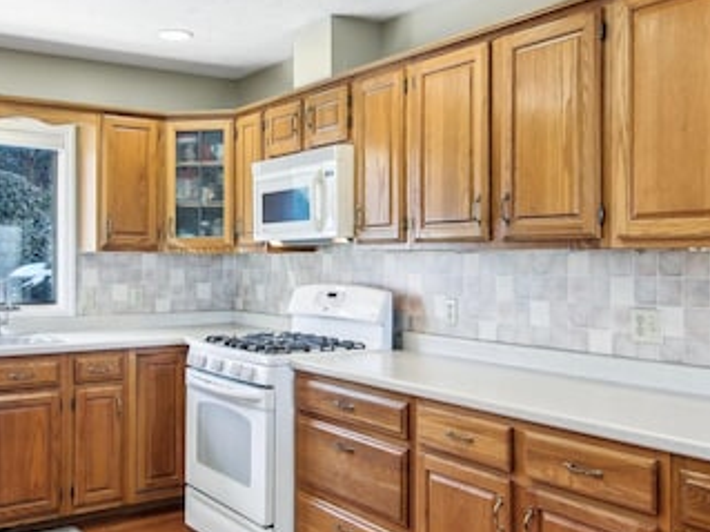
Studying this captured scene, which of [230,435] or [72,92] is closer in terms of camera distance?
[230,435]

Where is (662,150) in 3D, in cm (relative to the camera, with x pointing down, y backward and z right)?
(-33, -227, 87)

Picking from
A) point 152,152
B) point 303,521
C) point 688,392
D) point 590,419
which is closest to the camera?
point 590,419

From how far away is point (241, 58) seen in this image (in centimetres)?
459

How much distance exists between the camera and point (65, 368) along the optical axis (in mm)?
3766

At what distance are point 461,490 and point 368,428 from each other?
49cm

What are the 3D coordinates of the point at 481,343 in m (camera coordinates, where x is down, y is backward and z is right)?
(0.31, -3.22, 0.51)

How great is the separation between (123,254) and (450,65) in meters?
2.45

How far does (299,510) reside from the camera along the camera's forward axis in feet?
10.5

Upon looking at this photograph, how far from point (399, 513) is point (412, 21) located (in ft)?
7.27

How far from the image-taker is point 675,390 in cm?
255

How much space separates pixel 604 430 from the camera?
2.04 m

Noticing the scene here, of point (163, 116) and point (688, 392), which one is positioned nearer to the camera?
point (688, 392)

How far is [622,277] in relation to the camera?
8.95 ft

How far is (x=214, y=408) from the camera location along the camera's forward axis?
11.7 ft

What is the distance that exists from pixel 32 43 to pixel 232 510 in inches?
106

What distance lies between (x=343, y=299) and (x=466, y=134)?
120 cm

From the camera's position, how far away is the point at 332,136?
3547mm

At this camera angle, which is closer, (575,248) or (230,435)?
(575,248)

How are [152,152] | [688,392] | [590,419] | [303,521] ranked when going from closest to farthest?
[590,419] → [688,392] → [303,521] → [152,152]

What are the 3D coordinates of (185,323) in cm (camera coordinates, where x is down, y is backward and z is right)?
(35, -478, -104)

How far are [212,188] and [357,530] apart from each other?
2.25m

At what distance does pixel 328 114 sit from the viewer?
11.8 feet
